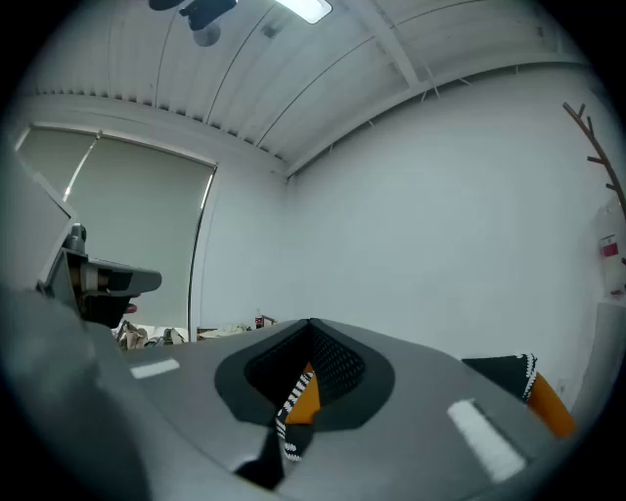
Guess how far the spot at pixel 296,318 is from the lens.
Approximately 161.1 centimetres.
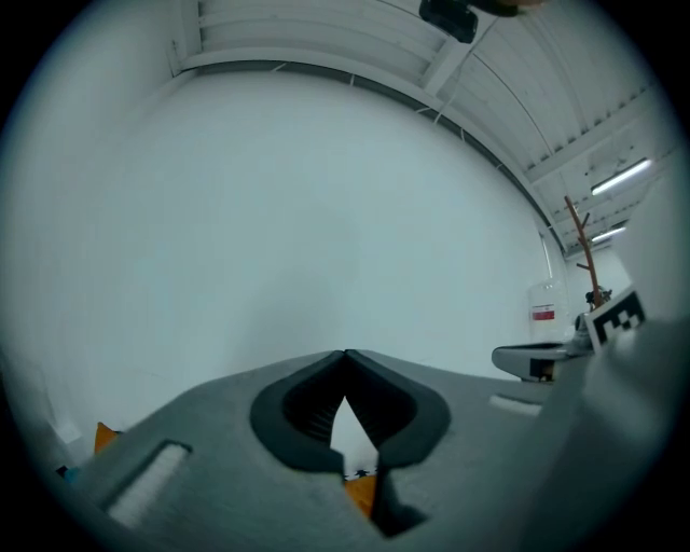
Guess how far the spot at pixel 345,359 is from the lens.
Approximately 9.9 centimetres.
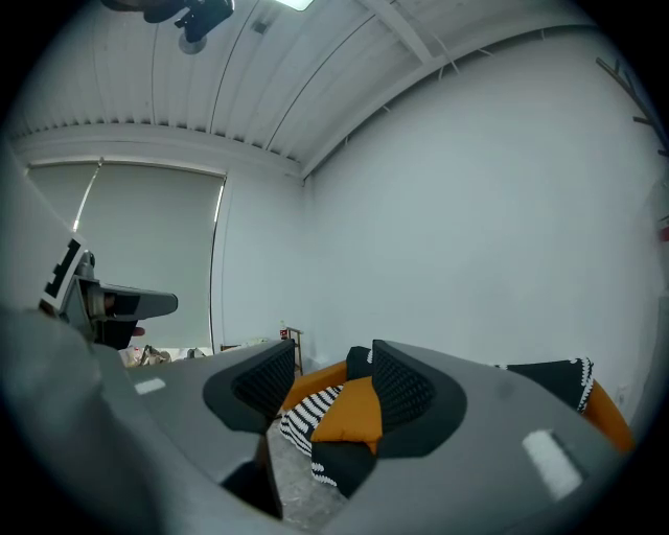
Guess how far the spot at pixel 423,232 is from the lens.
Approximately 91.8 centimetres.
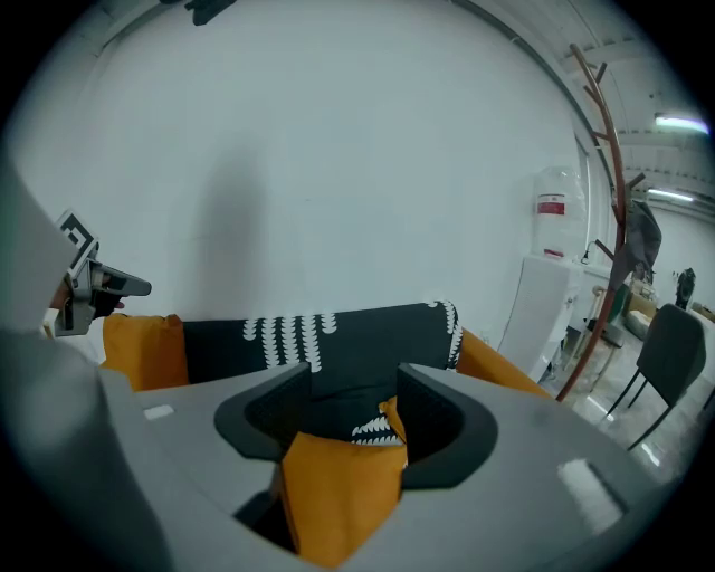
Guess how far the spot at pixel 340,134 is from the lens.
Approximately 41.3 centimetres.
